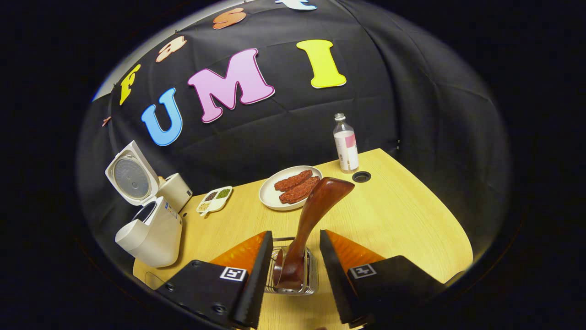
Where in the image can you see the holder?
(312, 274)

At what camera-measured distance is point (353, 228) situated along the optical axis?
0.790 ft

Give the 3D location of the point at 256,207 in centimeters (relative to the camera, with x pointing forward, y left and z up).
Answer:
(40.4, 10.9, -12.9)

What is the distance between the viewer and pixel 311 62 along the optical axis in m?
0.445

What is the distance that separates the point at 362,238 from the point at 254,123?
0.574 m

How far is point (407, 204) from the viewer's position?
0.231 meters

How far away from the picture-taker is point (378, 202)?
27.1cm

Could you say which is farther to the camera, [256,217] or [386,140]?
[386,140]

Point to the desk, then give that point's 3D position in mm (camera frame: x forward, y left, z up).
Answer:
[403,220], at (204, -207, -111)

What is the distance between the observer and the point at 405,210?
0.221 meters

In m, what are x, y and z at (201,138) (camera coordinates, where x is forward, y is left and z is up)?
(0.582, 0.440, 0.162)

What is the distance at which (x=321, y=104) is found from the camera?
1.757ft

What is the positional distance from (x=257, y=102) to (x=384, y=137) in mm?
605

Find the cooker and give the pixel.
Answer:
(149, 225)

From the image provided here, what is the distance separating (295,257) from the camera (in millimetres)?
129

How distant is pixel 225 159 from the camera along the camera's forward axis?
2.101 feet

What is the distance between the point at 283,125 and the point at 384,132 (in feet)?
1.573

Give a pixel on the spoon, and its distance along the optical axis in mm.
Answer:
[314,215], 117 mm

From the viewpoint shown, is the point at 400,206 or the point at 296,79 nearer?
the point at 400,206

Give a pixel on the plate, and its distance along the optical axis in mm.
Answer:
[272,195], 424 mm

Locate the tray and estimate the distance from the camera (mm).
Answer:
(214, 199), 502 mm

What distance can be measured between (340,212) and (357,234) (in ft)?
0.242
